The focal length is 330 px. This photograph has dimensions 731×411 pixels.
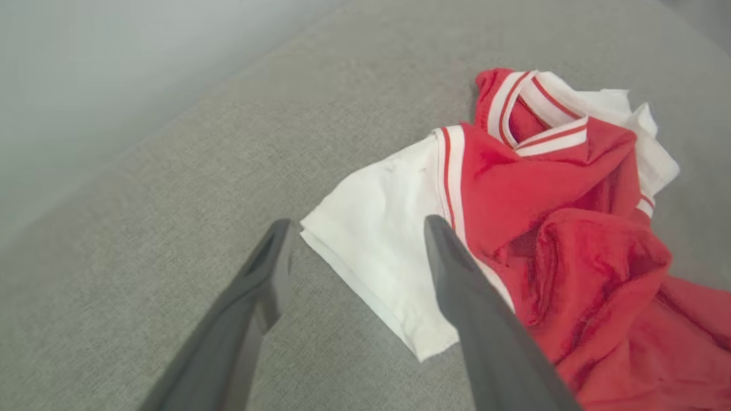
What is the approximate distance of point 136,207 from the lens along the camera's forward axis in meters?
0.238

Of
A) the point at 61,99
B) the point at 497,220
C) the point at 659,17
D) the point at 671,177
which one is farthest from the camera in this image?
the point at 659,17

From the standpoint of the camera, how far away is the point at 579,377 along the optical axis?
0.553 feet

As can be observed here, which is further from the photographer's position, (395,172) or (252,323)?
(395,172)

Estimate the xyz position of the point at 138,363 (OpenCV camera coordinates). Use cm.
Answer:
(-13.6, 9.5, 19.6)

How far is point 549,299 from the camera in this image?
0.183 m

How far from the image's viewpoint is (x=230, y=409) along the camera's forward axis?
0.061 metres

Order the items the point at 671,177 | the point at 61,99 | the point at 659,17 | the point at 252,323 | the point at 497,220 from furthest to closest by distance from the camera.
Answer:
1. the point at 659,17
2. the point at 61,99
3. the point at 671,177
4. the point at 497,220
5. the point at 252,323

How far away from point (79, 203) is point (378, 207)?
8.73 inches

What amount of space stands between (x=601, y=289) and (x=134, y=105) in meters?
0.473

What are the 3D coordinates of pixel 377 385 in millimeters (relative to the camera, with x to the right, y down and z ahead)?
(7, 111, 199)

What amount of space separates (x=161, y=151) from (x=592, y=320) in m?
0.316

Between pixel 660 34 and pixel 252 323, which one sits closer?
pixel 252 323

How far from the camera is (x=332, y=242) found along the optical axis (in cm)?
22.3

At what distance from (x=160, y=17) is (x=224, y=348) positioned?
391 mm

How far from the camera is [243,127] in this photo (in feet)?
0.873

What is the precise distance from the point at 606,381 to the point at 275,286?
18.8 cm

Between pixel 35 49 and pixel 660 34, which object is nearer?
pixel 35 49

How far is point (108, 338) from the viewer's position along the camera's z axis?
0.201 metres

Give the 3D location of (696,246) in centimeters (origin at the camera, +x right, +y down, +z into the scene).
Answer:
(28.3, 3.5, 26.0)

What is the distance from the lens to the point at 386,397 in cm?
19.7

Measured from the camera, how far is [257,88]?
28.4 centimetres

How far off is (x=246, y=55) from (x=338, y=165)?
29.7 centimetres
